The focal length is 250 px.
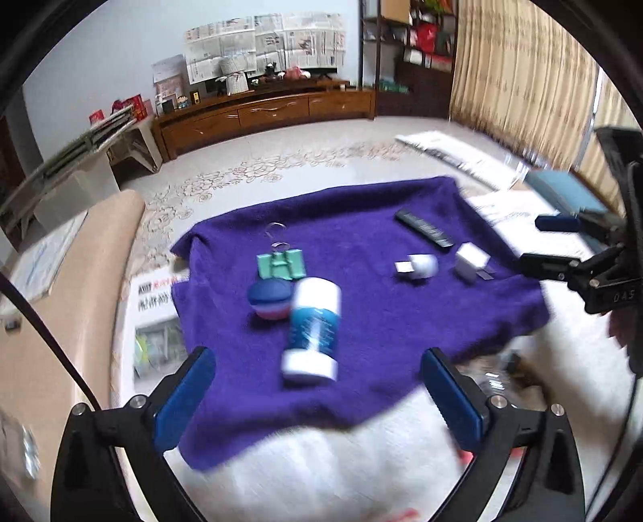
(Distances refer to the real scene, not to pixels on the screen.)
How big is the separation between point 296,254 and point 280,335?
0.251 feet

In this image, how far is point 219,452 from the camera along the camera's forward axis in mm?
139

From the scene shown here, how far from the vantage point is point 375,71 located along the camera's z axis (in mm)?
1570

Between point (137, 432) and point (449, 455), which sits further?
point (449, 455)

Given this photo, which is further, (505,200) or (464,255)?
(505,200)

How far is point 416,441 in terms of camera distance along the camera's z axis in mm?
145

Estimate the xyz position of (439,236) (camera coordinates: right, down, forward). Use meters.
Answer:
(0.137, -0.049, 0.254)

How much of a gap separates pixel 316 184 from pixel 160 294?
262 mm

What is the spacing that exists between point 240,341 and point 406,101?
8.612ft

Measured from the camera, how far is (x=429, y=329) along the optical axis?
198 millimetres

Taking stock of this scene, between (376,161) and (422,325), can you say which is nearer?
(422,325)

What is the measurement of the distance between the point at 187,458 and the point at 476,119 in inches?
119.39

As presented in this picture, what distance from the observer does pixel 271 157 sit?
1.408ft

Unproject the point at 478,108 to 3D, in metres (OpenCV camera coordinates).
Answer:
(1.652, -1.773, 1.688)

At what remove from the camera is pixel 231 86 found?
132.1 cm

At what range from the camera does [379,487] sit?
0.12 meters

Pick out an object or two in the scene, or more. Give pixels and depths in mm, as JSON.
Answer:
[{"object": "white USB light", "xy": [418, 266], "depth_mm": 216}, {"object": "wooden cabinet", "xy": [265, 113], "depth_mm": 1565}, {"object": "white charger plug", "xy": [469, 261], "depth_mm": 214}, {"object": "black remote", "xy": [424, 233], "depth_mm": 259}, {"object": "purple towel", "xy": [362, 249], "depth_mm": 258}, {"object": "green binder clip", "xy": [280, 263], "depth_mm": 230}]

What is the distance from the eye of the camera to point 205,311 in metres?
0.19
